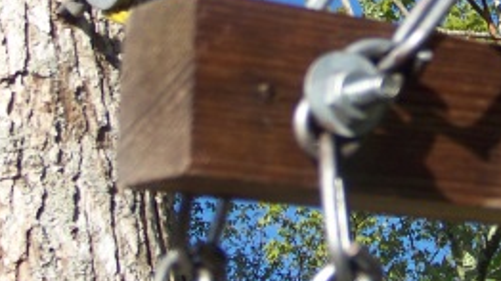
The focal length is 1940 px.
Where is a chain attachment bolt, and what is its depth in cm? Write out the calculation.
Pixel: (348, 92)
Endpoints: (304, 88), (394, 98)
Span in the image = √((394 − 304)² + (98 − 88)²) = 91 px
Actual span ≈ 4.6 cm
Depth = focal length × actual span / span in the image = 1940 × 4.6 / 91 = 98.1 cm
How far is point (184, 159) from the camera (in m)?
0.99
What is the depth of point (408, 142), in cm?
107.3
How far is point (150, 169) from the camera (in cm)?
102.3
